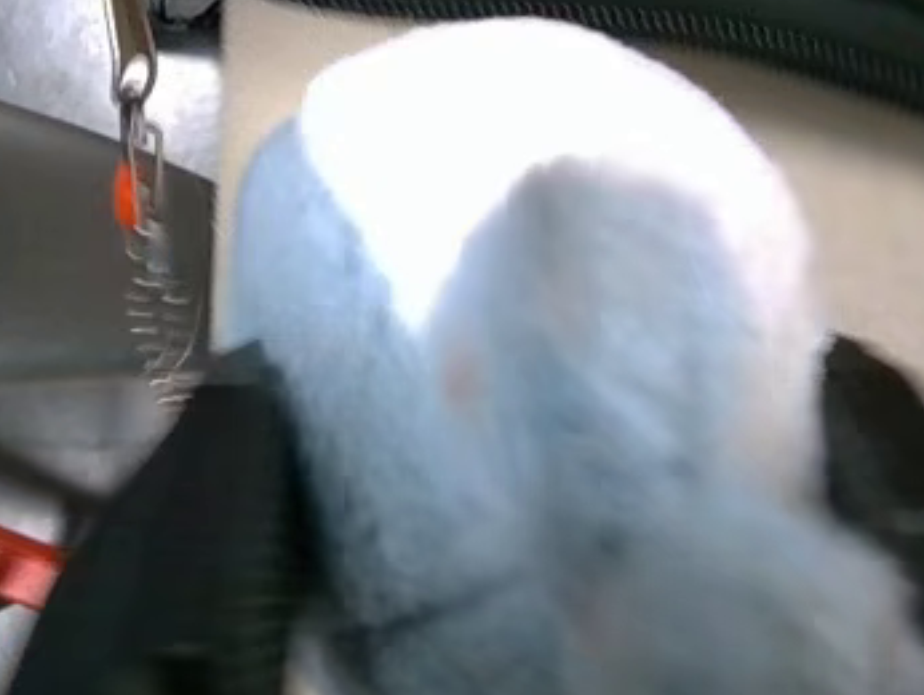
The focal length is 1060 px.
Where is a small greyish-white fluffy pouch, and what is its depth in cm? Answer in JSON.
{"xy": [538, 396], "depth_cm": 6.9}
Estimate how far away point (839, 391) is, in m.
0.080
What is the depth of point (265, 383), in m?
0.087
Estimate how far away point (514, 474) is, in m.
0.070
